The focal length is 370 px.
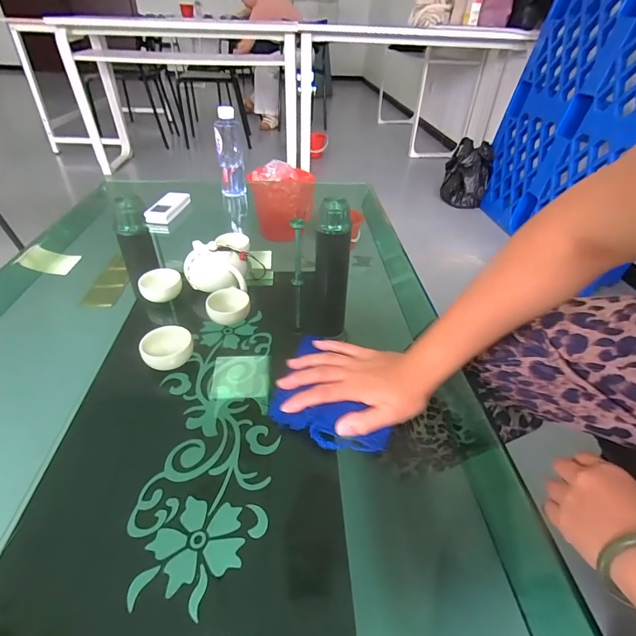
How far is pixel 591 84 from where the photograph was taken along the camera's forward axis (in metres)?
1.466

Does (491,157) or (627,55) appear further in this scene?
(491,157)

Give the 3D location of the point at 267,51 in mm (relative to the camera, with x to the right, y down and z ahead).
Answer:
(-316, -1665, 2301)

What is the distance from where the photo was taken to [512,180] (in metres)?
1.907

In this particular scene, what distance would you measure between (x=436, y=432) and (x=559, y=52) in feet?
6.476

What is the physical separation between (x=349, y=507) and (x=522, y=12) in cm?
255.2

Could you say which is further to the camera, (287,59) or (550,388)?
(287,59)

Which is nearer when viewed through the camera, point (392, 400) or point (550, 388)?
point (392, 400)

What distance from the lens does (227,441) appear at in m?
0.551

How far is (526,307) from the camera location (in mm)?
340

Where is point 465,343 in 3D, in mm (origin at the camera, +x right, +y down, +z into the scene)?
(144, 25, 370)

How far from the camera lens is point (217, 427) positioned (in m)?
0.567

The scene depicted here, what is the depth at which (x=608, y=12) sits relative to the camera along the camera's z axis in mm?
1493

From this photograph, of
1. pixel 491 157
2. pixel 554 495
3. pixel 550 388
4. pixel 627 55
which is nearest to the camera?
pixel 554 495

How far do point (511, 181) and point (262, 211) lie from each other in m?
1.299

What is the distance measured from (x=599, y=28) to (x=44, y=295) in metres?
2.326

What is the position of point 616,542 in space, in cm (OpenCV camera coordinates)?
(20.5, 15.5, 26.2)

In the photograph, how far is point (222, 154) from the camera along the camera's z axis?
845 mm

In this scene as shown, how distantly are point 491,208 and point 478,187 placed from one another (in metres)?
0.140

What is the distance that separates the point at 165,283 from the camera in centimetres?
53.4

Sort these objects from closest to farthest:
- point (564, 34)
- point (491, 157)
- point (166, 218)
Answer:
point (166, 218) → point (564, 34) → point (491, 157)

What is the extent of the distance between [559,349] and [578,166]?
57.39 inches

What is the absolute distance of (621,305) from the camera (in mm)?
422
